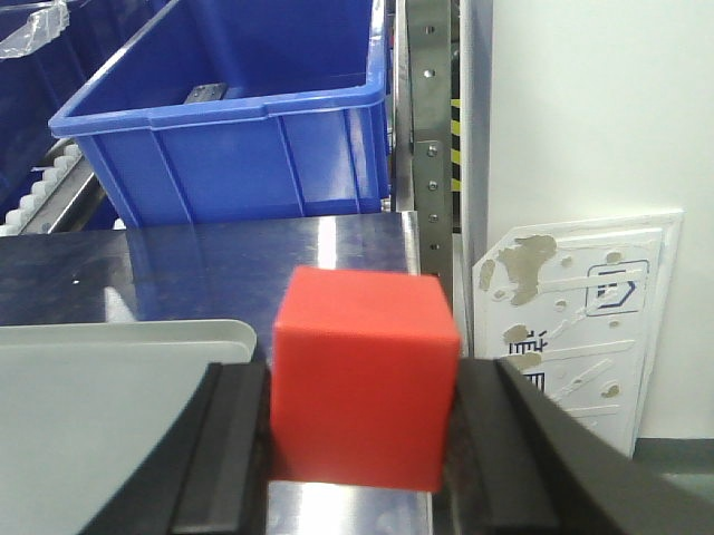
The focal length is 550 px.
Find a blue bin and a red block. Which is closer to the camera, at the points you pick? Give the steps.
Blue bin: pixel (291, 144), depth ≈ 57.5 cm
Red block: pixel (368, 344), depth ≈ 9.6 cm
Depths: 9.6 < 57.5
Answer: red block
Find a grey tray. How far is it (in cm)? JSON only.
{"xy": [93, 395], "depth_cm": 41.0}
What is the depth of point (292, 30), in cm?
92.6
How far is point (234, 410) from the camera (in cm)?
9.4
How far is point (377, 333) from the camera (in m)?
0.096
